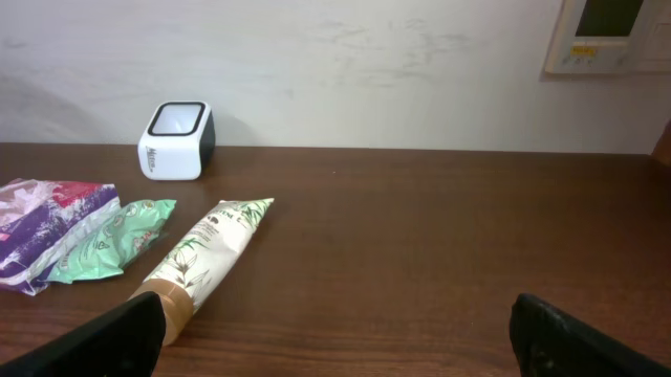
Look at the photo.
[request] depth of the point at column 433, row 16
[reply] 528 millimetres.
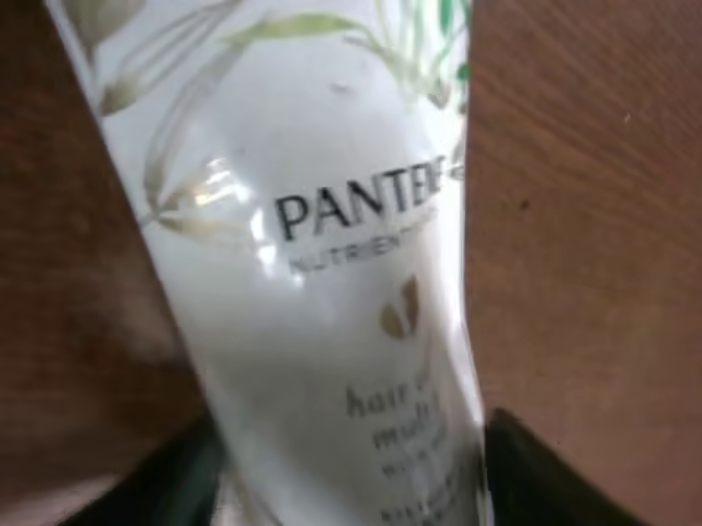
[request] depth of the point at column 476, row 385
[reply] 148 millimetres.
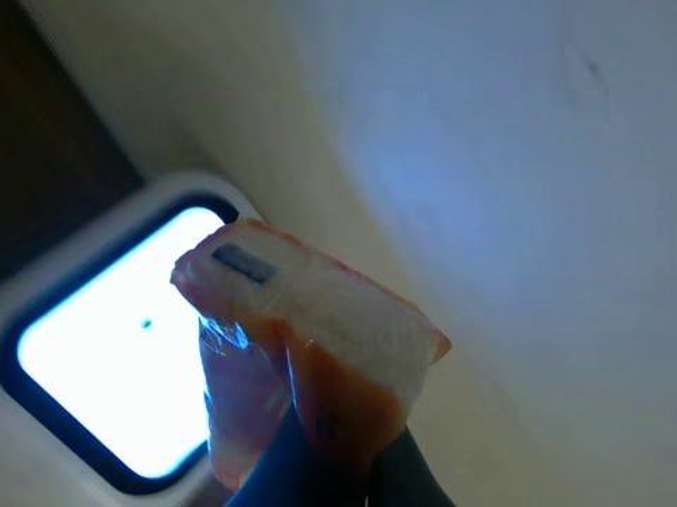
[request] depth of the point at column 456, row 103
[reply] 162 millimetres.
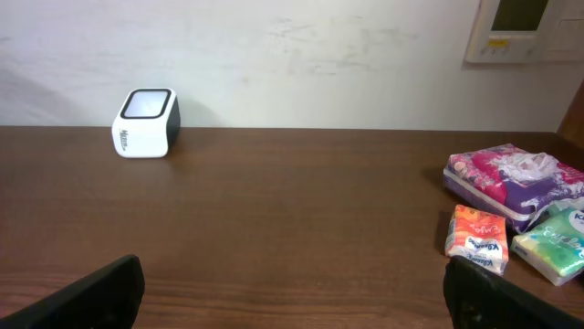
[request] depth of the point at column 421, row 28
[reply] 550 millimetres.
